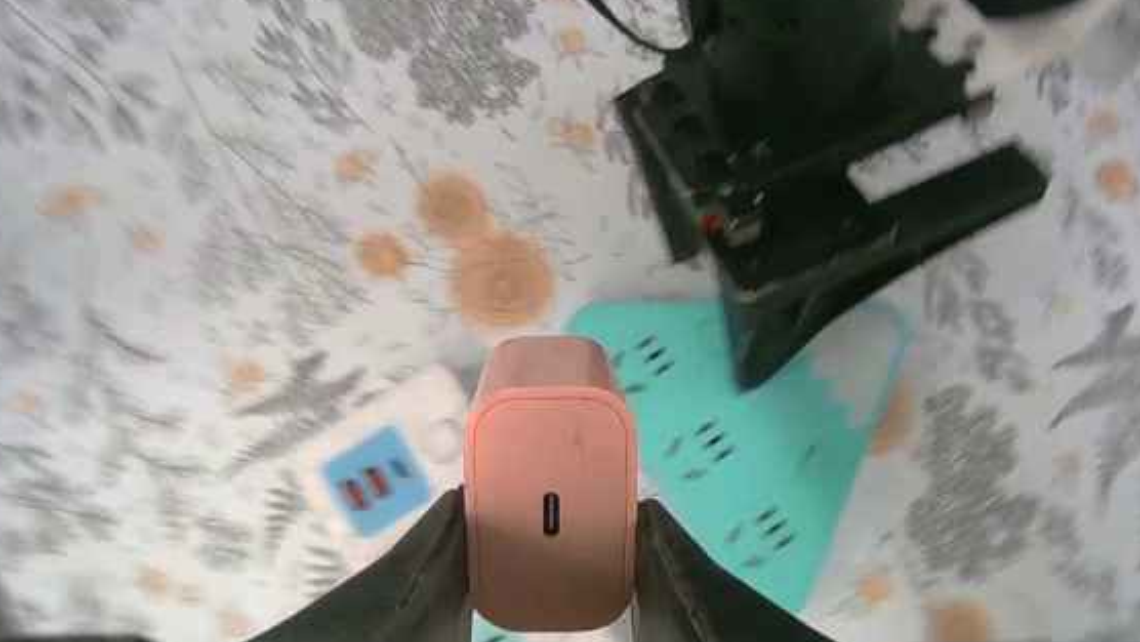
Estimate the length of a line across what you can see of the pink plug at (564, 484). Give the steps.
Physical size ≈ 2.7 cm
Edges: (466, 484), (636, 484)
Apparent size = 636 − 466 = 170 px
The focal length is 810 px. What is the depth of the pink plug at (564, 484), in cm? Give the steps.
Distance from the camera = focal length × physical size / apparent size = 810 × 2.7 / 170 = 12.9 cm
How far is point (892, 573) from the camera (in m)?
0.35
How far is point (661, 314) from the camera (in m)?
0.35
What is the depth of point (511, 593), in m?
0.13
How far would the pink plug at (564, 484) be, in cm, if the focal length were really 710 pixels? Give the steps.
Distance from the camera = focal length × physical size / apparent size = 710 × 2.7 / 170 = 11.3 cm
